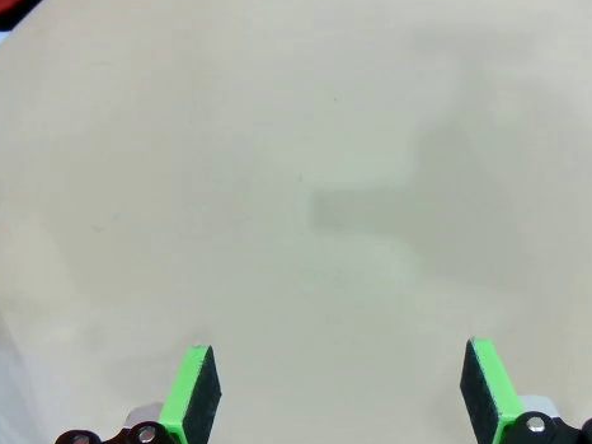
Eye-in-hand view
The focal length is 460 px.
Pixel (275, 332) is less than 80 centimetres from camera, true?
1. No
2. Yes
2
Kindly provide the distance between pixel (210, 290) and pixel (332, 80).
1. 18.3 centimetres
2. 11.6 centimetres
1
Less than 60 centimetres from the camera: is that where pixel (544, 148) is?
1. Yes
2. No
1
